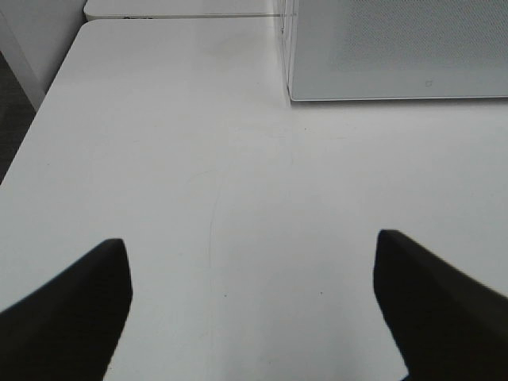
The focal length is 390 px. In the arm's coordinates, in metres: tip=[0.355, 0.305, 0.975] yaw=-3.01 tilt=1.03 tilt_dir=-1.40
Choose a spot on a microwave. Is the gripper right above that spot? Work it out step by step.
Microwave: pixel (350, 49)
Spot straight below the gripper: below the picture
Error right in the picture ~ 0.112 m
Error up in the picture ~ 0.355 m
Picture right, in the arm's axes = (cos(yaw), sin(yaw)) = (cos(-3.01), sin(-3.01)) = (-0.991, -0.131)
Picture up, in the arm's axes = (-sin(yaw), cos(yaw)) = (0.131, -0.991)
Move = error right * picture right + error up * picture up = 0.112 * (-0.991, -0.131) + 0.355 * (0.131, -0.991) = (-0.064, -0.366) m
Target = tip + move = (0.355, 0.305) + (-0.064, -0.366) = (0.291, -0.061) m
Length of the move = sqrt((-0.064)**2 + (-0.366)**2) = 0.372 m
Lined up (within 0.02 m)? 0.372 >= 0.02, so no
